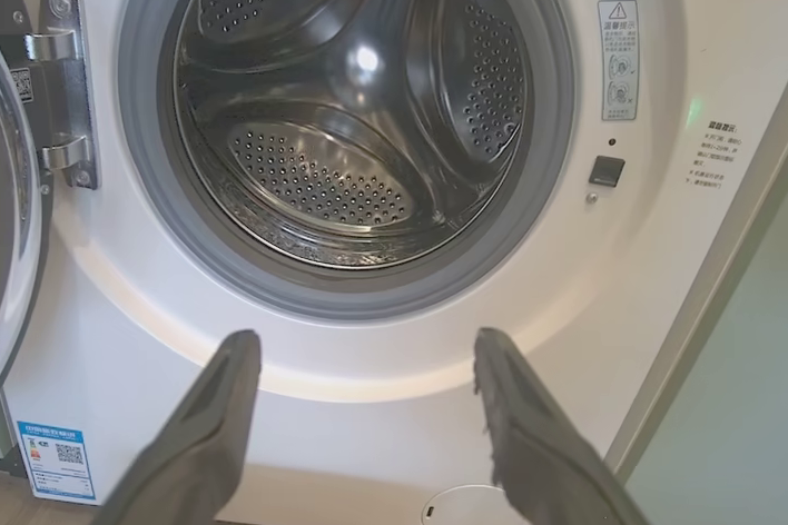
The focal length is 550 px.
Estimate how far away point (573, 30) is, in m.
0.375
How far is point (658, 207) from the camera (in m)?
0.416
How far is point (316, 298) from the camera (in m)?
0.483
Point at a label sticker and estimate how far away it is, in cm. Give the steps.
Location: (616, 9)
Opposite edges: (617, 0), (622, 121)
Apparent size = sqrt((622 - 617)^2 + (121 - 0)^2) = 121 px
Actual size ≈ 8.2 cm
Distance = focal length * actual size / apparent size = 550 * 8.2 / 121 = 37.3 cm
